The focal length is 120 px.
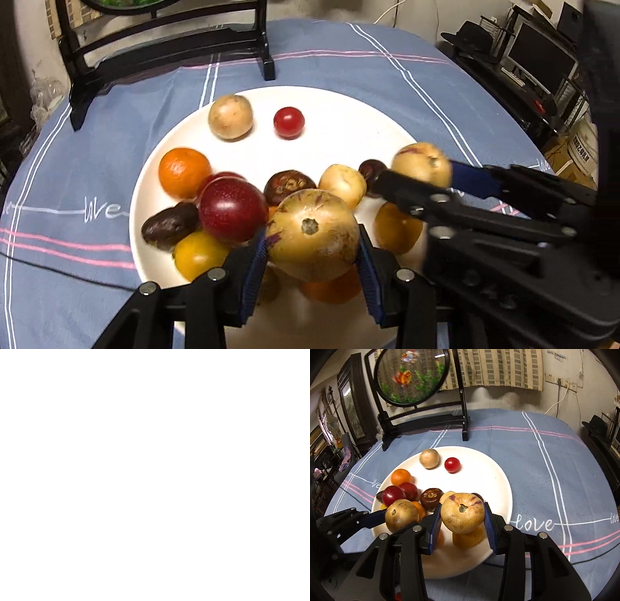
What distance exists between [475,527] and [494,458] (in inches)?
7.56

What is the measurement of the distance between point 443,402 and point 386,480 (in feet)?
3.095

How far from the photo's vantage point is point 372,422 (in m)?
1.051

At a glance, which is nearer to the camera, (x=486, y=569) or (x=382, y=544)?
(x=382, y=544)

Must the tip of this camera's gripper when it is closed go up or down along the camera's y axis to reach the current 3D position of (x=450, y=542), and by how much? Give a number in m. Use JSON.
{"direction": "down", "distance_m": 0.061}

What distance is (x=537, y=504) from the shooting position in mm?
168

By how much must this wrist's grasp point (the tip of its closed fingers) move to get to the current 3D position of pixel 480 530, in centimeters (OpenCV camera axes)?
(2.0, 3.3, 0.8)

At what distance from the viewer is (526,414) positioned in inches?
15.39

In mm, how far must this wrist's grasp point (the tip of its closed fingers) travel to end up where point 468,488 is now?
87

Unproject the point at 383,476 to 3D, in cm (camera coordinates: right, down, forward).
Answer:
(-22.0, 0.1, 27.3)

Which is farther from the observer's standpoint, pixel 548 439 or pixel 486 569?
pixel 548 439

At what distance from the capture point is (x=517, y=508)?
0.173 m

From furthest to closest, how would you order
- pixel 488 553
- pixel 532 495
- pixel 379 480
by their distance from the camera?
pixel 379 480
pixel 532 495
pixel 488 553

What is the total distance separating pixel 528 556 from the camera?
0.105 m

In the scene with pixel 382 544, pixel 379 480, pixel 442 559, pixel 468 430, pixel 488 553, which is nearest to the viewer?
pixel 382 544

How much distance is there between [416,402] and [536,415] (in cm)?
46.4

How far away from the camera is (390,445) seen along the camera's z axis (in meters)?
0.411

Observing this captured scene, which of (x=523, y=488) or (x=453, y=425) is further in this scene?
(x=453, y=425)

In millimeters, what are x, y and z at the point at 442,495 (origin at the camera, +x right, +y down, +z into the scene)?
(-31, 30, 173)

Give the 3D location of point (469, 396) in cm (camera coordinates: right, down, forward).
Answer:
(5.0, -65.6, 83.1)

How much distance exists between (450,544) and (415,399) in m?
0.425

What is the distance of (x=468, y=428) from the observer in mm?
360

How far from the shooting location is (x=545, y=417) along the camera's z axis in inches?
14.43

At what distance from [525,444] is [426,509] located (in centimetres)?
27.5

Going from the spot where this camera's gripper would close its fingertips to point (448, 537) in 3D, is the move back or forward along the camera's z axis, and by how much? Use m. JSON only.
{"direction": "forward", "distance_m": 0.031}

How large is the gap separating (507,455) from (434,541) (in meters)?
0.237

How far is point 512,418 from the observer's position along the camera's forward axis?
376mm
